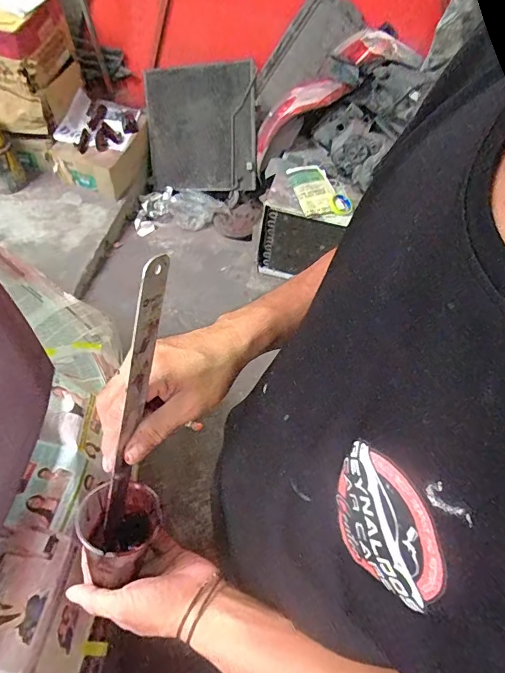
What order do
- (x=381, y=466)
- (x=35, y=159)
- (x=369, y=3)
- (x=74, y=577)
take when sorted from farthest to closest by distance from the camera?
(x=35, y=159) > (x=369, y=3) > (x=74, y=577) > (x=381, y=466)

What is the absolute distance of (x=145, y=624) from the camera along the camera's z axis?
39.5cm

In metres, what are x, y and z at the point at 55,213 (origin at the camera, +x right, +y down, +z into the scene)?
(-0.823, -0.513, 1.810)

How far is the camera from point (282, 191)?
154.0 cm

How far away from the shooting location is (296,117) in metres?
1.540

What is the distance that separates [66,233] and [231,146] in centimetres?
76.4

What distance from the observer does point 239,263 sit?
184.1 centimetres

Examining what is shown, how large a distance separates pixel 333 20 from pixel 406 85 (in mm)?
315

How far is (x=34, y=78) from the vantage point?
149.5cm

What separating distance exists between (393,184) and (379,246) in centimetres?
5.2

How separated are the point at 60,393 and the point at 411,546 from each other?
1.942 ft

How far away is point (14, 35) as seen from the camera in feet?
4.549

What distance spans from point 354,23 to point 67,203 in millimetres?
1268

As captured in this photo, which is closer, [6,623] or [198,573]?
[198,573]

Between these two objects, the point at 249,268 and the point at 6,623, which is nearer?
the point at 6,623

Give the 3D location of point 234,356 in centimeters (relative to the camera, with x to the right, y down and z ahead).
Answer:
(-1.7, 1.8, 39.7)

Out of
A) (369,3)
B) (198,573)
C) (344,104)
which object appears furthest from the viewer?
(344,104)

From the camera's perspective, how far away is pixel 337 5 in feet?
4.438

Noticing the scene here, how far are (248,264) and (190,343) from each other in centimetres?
148.2

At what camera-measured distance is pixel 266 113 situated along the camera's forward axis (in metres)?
1.631

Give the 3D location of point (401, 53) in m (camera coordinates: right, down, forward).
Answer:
(0.456, -0.869, 1.334)

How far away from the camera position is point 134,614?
39.4cm

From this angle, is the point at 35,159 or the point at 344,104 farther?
the point at 35,159
